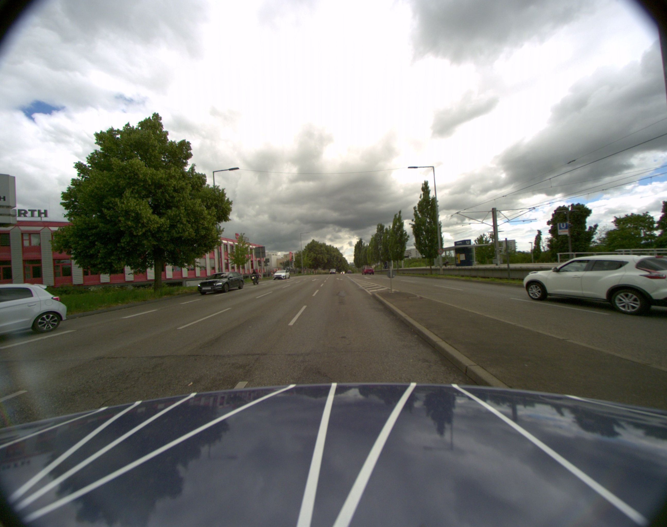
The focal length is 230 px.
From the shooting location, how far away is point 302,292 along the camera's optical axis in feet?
48.7

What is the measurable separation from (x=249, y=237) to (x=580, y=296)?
56229 mm

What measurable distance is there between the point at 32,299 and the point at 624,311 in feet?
55.5

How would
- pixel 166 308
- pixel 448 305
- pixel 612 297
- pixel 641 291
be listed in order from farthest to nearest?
1. pixel 166 308
2. pixel 448 305
3. pixel 612 297
4. pixel 641 291

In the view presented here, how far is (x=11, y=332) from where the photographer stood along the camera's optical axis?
5.96 metres

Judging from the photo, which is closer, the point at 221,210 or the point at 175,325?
the point at 175,325

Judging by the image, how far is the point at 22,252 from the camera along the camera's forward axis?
24.3 meters

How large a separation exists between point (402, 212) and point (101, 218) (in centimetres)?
3411

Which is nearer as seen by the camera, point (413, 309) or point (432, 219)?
point (413, 309)

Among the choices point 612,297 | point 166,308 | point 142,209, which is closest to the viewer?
point 612,297

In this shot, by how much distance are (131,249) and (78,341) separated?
9.27 meters

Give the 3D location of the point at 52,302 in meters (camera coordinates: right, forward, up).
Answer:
(-8.26, 6.86, -1.07)

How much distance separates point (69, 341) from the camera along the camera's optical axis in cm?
594

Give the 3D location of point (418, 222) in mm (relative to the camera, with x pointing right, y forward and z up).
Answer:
(9150, 25532, 4701)

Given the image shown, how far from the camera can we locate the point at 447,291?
12.6 metres

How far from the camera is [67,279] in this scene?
85.0 ft

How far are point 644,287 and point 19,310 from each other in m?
15.8

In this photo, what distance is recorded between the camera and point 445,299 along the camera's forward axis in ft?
33.6

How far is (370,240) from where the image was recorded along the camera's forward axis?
6026cm

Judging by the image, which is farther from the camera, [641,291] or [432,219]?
[432,219]

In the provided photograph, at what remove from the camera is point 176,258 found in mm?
16905

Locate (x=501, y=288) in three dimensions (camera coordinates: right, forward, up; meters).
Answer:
(9.60, 13.47, -1.27)

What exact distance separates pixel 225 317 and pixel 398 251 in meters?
31.3
